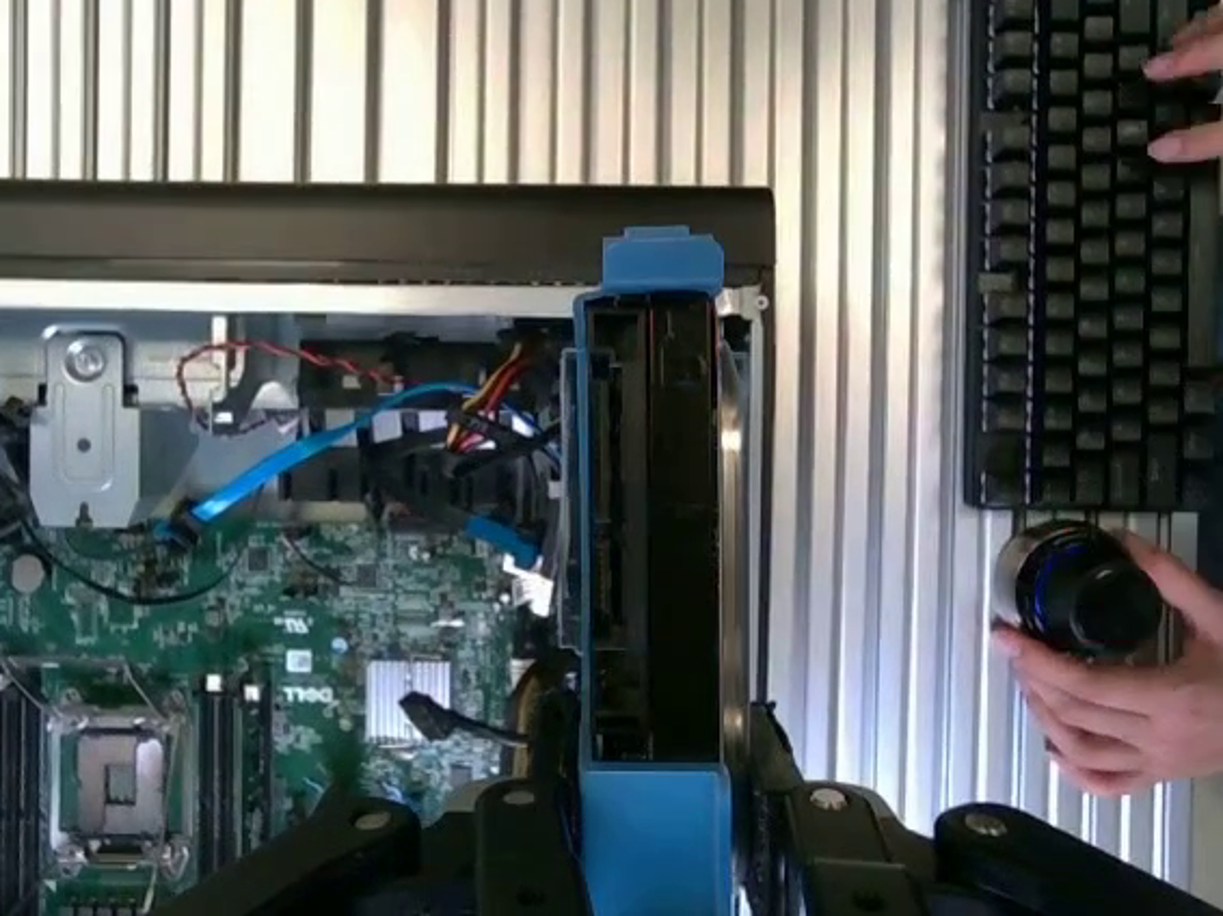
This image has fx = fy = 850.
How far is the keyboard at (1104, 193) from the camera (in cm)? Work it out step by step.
Actual span: about 12.4 cm
Edge pixels: (972, 190), (1218, 196)
Apparent span = sqrt((1218 - 972)^2 + (196 - 190)^2) = 246 px
Distance = focal length * actual span / apparent span = 850 * 12.4 / 246 = 42.8 cm
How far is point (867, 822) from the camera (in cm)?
9.7
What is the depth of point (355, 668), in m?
0.46
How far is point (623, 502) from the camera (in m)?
0.12
